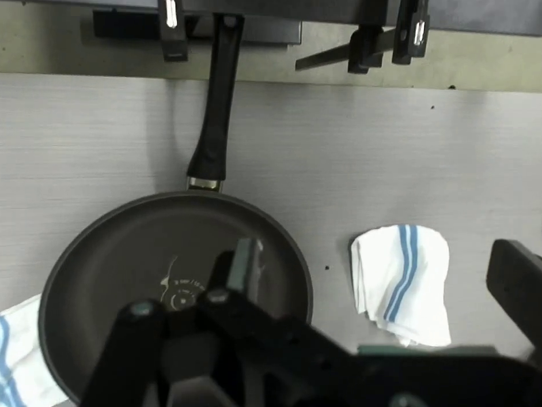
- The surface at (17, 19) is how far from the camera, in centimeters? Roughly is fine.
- 117 cm from the camera.
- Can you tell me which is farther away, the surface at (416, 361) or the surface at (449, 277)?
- The surface at (449, 277), I'd say.
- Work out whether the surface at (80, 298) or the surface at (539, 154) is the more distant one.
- Probably the surface at (539, 154).
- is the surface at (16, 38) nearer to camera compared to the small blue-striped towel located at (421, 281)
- No
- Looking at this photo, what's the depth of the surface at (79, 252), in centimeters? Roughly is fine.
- Its depth is about 49 cm.
